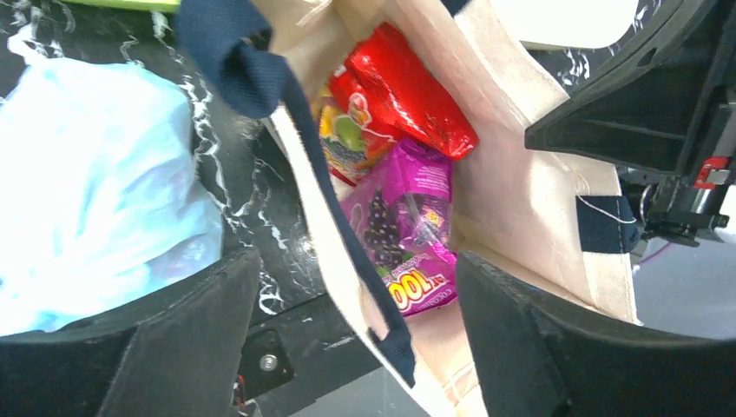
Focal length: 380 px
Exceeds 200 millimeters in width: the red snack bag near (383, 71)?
no

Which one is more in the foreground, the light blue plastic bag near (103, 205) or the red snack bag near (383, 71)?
light blue plastic bag

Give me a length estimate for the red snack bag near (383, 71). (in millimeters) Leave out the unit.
113

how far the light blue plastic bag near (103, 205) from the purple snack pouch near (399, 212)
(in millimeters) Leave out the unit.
222

